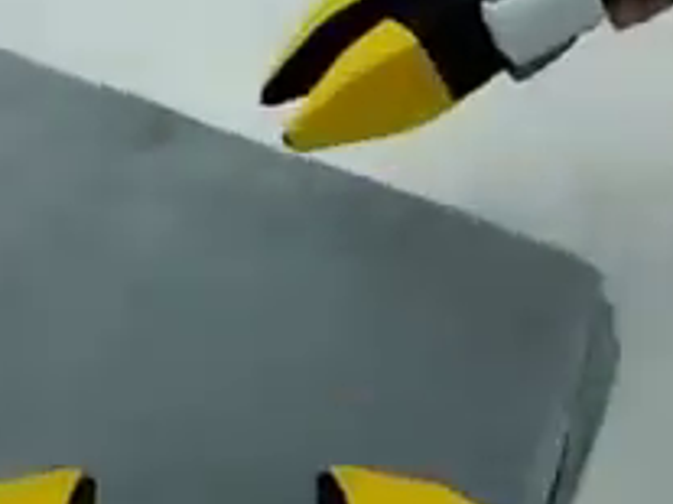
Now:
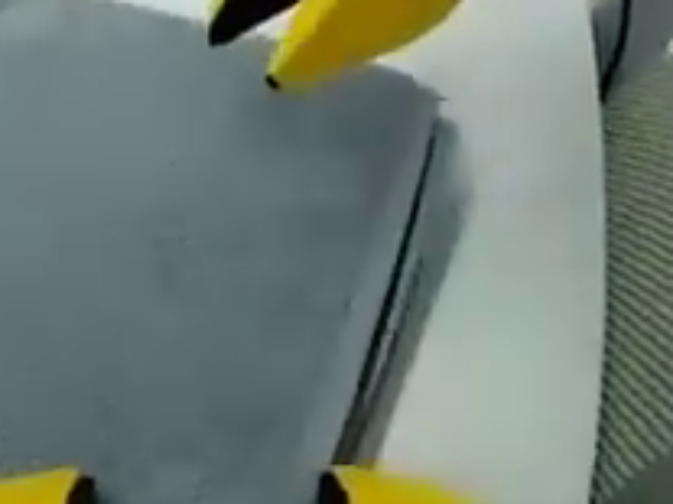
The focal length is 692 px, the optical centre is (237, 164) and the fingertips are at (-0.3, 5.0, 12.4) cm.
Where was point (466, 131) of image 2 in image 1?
[618, 310]
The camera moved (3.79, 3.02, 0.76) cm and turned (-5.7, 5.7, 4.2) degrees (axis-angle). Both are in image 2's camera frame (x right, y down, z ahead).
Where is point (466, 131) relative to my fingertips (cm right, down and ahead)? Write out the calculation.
Match in image 1: (618, 310)
Lens distortion: too large to triangulate
Estimated depth ~ 24.3 cm
Right of the camera ~ 8.4 cm
Down from the camera ~ -1.2 cm
Offset = (right, down, depth) - fingertips = (8.4, -1.2, 24.3) - (-0.3, 5.0, 12.4) = (8.7, -6.2, 11.9) cm
Between the fingers? no
